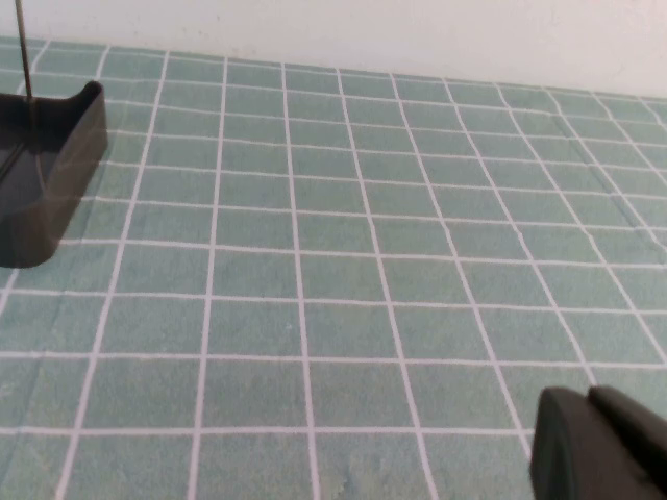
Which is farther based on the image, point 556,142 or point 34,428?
point 556,142

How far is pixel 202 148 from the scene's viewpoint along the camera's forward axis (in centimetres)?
42.8

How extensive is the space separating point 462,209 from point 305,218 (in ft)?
0.35

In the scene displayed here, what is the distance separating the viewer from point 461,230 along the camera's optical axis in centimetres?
40.2

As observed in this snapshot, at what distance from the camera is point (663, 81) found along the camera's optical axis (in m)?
0.60

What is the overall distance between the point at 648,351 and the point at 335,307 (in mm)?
172

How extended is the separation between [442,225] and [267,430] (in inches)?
7.47

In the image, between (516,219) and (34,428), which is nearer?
(34,428)

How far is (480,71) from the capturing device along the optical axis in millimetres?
571

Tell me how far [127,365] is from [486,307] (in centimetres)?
19.1

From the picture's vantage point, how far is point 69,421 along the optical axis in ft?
0.86

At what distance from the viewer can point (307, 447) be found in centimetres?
27.0

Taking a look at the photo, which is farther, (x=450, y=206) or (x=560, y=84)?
(x=560, y=84)

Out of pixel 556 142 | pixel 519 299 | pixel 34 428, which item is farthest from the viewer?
pixel 556 142

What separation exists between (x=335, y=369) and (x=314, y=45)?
1.099 ft

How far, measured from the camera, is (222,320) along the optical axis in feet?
1.04

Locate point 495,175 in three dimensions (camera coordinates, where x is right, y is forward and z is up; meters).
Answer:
(0.118, 0.458, 0.064)

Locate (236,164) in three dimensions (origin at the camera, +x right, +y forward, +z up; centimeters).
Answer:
(-6.3, 41.9, 6.6)

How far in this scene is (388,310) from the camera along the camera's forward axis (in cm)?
33.8

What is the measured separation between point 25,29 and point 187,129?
7.31 inches

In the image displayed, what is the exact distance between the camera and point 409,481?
26.6cm

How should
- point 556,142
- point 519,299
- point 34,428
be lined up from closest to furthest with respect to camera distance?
point 34,428
point 519,299
point 556,142

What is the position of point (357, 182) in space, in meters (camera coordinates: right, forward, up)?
(0.018, 0.425, 0.054)
